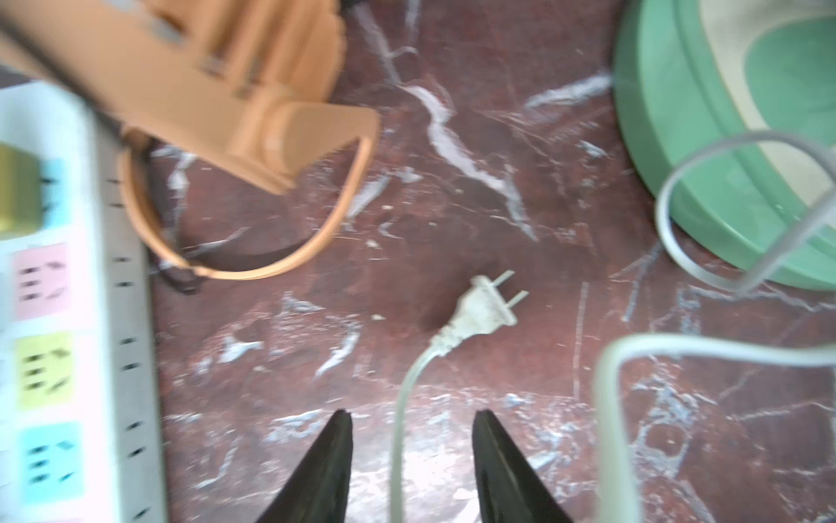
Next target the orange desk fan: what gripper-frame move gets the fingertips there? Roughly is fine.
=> It needs 5 centimeters left, 9 centimeters up and 2 centimeters forward.
